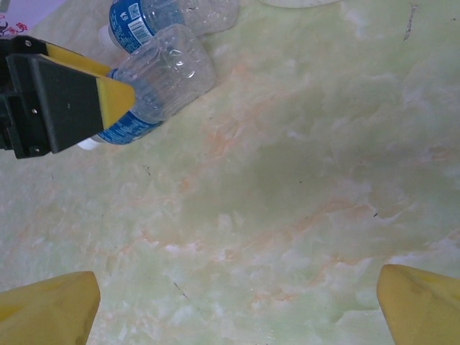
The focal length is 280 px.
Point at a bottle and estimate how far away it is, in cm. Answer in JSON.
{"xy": [169, 72], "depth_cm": 23.1}
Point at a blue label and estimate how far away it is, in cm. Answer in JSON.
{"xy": [131, 31], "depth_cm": 27.3}
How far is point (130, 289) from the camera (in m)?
0.26
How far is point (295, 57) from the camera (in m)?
0.23
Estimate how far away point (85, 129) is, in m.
0.19
